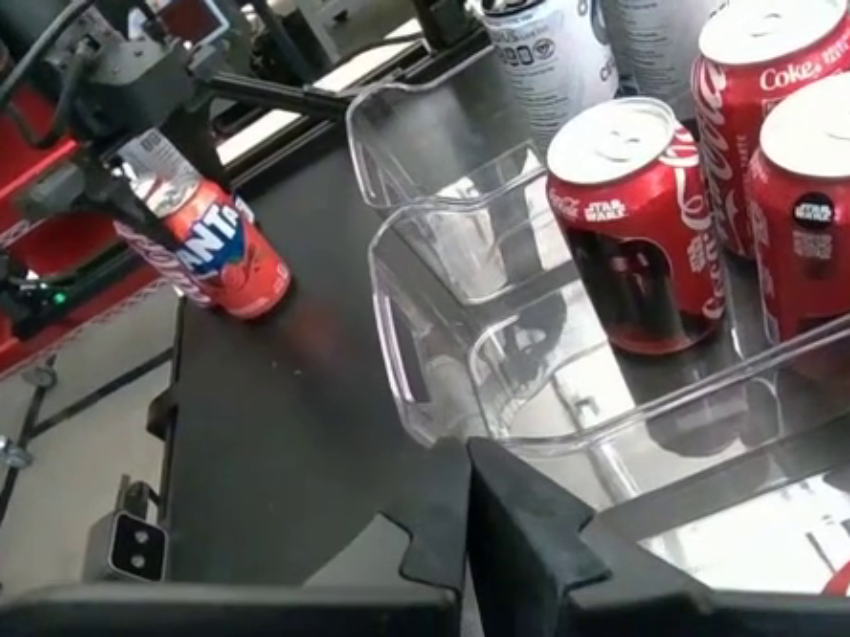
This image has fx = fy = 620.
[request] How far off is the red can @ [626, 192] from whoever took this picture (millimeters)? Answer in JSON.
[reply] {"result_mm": 252}
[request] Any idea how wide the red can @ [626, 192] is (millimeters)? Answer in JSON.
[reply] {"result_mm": 62}
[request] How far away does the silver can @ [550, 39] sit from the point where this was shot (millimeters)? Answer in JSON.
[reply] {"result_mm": 310}
